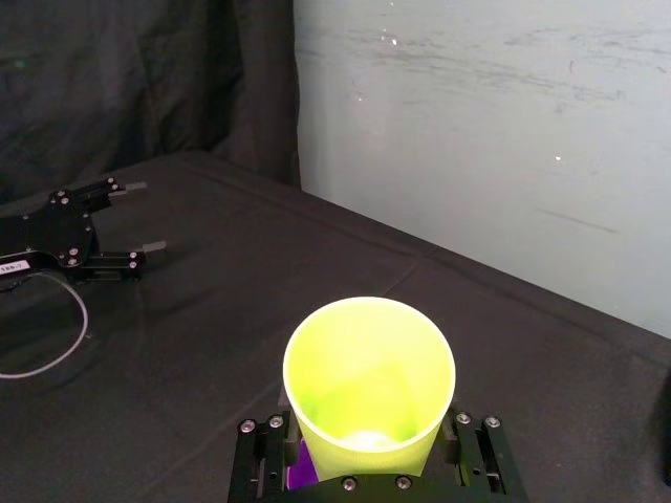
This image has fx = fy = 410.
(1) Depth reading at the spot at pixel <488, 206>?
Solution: 0.741 m
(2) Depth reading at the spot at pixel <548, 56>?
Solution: 0.571 m
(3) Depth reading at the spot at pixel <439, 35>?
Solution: 0.668 m
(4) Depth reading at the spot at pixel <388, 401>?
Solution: 0.182 m
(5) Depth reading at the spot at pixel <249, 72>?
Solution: 0.798 m
